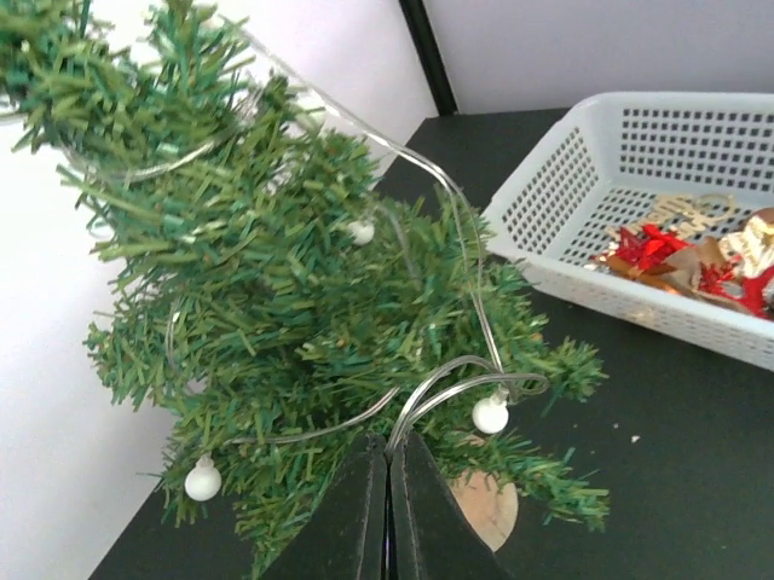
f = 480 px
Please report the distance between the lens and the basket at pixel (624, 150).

56 cm.

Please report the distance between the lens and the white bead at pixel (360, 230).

20 cm.

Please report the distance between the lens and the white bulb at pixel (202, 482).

21 cm.

